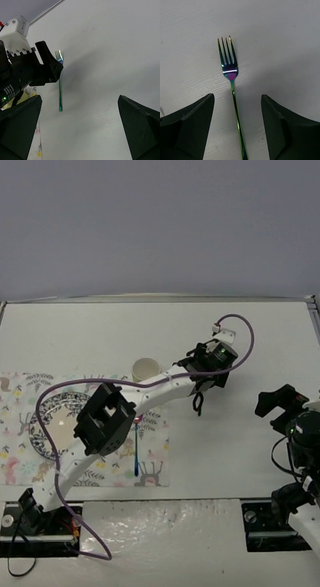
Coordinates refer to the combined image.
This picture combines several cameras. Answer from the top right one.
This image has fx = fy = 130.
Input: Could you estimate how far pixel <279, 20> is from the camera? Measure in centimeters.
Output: 19.0 centimeters.
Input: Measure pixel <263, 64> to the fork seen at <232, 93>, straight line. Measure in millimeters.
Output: It's about 61 millimeters.
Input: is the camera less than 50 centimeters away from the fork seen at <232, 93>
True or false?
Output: True
